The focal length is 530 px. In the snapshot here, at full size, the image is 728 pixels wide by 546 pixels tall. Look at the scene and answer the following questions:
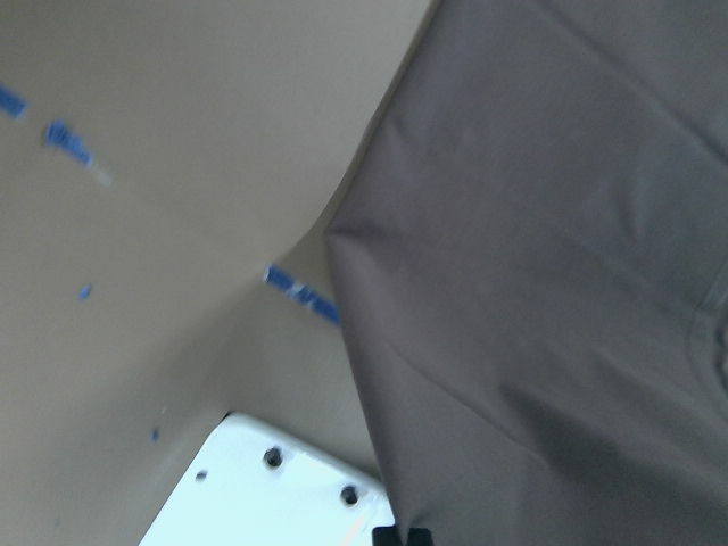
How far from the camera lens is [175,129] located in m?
0.290

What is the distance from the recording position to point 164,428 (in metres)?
0.323

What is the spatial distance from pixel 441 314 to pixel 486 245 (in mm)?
56

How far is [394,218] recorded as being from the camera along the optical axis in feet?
1.095

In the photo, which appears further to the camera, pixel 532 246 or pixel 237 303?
pixel 532 246

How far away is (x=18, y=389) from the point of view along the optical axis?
11.66 inches

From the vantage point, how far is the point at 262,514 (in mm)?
348

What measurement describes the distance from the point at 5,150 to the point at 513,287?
1.027 feet

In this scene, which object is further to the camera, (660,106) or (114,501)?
(660,106)

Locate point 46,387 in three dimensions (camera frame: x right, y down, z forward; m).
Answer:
(-0.181, 0.063, 0.300)

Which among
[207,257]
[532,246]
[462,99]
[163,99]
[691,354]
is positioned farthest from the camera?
[691,354]

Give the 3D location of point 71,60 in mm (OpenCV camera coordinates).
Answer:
(-150, -110, 270)

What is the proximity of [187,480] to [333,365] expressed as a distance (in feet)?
0.380

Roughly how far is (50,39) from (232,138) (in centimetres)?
9.9

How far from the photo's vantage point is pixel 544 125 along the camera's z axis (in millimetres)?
349

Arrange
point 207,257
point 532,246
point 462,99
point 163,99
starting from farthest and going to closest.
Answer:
point 532,246 > point 462,99 > point 207,257 > point 163,99

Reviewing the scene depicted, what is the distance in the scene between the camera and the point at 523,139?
0.347m

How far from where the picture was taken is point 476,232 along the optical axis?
1.154ft

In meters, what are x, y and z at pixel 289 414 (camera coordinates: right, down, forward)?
(-0.049, 0.090, 0.344)

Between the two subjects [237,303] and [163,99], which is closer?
[163,99]

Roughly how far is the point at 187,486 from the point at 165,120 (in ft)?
0.727

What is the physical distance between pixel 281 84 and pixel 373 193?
83 mm

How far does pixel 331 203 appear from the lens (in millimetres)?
322
